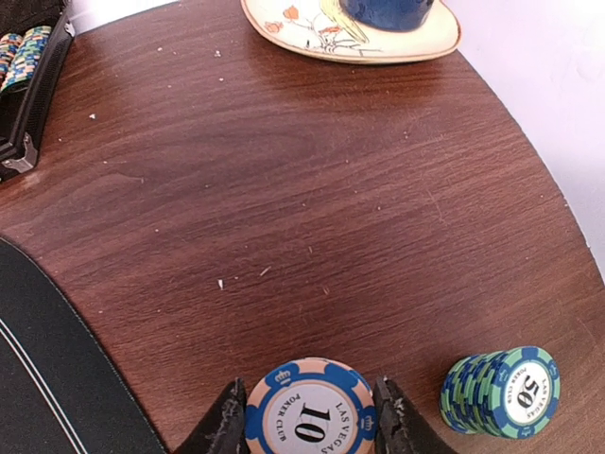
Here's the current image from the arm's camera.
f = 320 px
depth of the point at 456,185 7.4in.
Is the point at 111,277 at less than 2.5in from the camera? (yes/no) No.
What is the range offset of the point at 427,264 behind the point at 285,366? 3.0in.
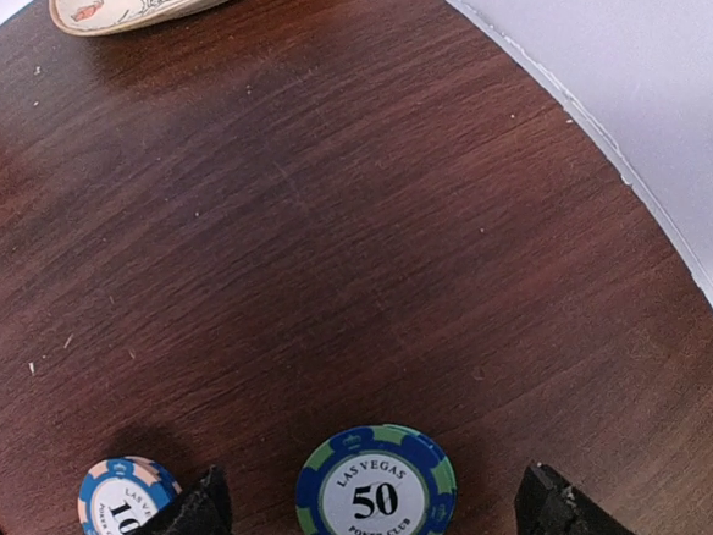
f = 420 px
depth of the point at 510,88 6.3in.
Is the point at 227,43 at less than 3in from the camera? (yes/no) No.
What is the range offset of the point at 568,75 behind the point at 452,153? 2.3in.
